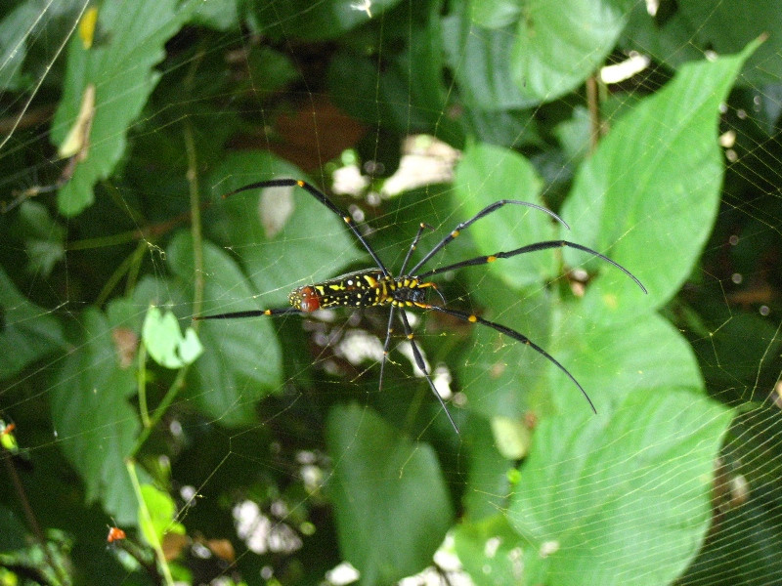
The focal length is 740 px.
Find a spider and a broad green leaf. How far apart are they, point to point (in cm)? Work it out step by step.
Spider: pixel (407, 284), depth ≈ 23.6 cm
Broad green leaf: pixel (652, 189), depth ≈ 21.9 cm
Offset in the image plane ≈ 7.7 cm
Depth offset = 23.6 - 21.9 = 1.7 cm
Straight-line distance = √(offset in the image plane² + depth offset²) = √(7.7² + 1.7²) = 7.9 cm
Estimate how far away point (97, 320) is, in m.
0.247
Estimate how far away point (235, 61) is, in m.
0.262
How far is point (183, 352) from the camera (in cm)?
23.7
